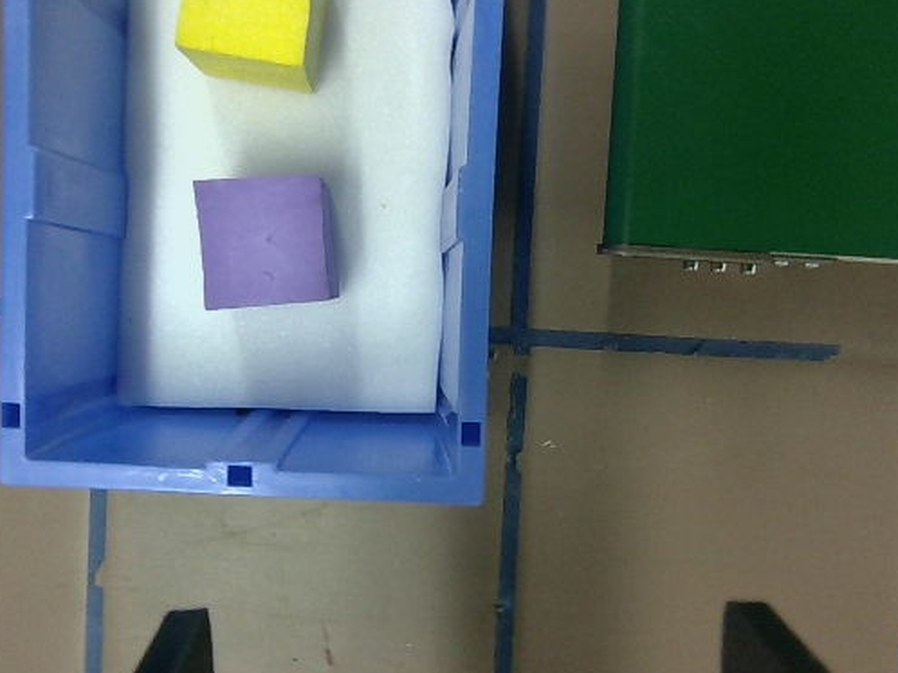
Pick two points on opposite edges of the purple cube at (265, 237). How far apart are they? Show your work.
Physical span ≈ 5.8 cm
Opposite edges: (261, 177), (271, 305)
Span in the image = sqrt((271 - 261)^2 + (305 - 177)^2) = 128 px
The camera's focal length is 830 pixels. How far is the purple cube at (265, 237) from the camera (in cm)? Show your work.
Distance = focal length * physical span / span in the image = 830 * 5.8 / 128 = 37.6 cm
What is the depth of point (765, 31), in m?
0.39
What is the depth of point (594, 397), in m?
0.47
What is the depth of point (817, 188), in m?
0.40
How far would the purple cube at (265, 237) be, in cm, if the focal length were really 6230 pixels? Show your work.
Distance = focal length * physical span / span in the image = 6230 * 5.8 / 128 = 282.3 cm
